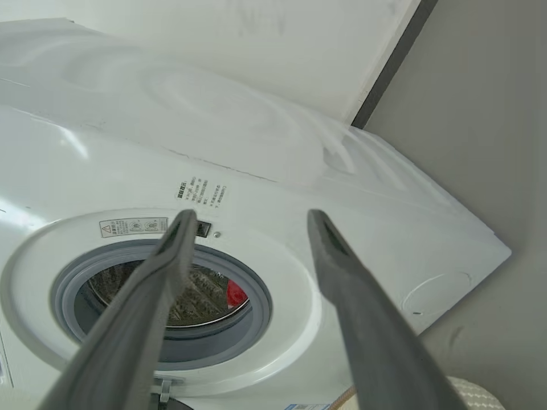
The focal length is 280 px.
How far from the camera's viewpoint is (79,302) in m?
0.431

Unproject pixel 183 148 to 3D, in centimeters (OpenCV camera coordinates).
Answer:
(-9.3, -5.9, 28.4)

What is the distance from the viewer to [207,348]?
55.8 centimetres

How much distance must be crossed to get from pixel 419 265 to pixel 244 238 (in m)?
0.258

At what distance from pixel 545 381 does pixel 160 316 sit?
1.789 ft

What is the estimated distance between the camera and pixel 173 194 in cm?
29.3

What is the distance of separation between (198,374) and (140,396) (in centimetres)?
61.1

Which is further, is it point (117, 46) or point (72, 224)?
point (117, 46)

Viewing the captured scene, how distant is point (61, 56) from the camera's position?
0.367 meters

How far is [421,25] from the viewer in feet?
2.595

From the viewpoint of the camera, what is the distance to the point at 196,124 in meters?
0.354

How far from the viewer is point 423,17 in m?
0.778

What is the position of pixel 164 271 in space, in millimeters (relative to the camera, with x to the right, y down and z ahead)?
(-32, 20, 80)

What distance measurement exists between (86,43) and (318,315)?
0.623 m

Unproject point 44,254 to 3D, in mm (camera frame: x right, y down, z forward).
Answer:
(-296, 65, 334)

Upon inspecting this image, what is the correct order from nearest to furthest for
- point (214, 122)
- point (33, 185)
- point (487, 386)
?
point (33, 185), point (214, 122), point (487, 386)

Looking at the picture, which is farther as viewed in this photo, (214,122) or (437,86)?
(437,86)

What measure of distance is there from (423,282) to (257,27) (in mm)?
715

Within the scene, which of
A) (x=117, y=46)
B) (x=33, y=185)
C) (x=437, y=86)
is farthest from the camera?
(x=437, y=86)

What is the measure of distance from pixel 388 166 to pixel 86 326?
62.8 cm

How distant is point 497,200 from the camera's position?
1.683 feet

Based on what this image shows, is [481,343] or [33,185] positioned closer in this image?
[33,185]

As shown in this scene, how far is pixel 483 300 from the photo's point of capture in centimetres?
49.1
